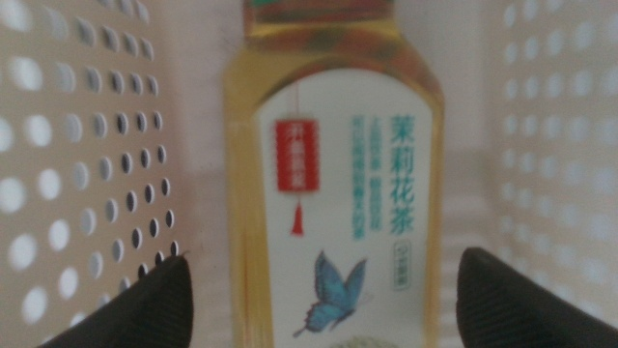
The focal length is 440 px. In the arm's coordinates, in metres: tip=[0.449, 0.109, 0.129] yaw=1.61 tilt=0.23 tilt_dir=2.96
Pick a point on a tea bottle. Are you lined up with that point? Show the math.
Tea bottle: pixel (332, 184)
Where the gripper would land: (317, 259)
Error right in the image ≈ 0.005 m
Error up in the image ≈ 0.025 m
Image right, in the arm's axes = (cos(yaw), sin(yaw)) = (cos(1.61), sin(1.61)) = (-0.039, 0.999)
Image up, in the arm's axes = (-sin(yaw), cos(yaw)) = (-0.999, -0.039)
Move = error right × image right + error up × image up = 0.005 × (-0.039, 0.999) + 0.025 × (-0.999, -0.039) = (-0.025, 0.004) m
Target = tip + move = (0.449, 0.109) + (-0.025, 0.004) = (0.424, 0.113) m
Distance to move = √((-0.025)² + 0.004²) = 0.025 m
Lined up (within 0.02 m)? 0.025 ≥ 0.02, so no
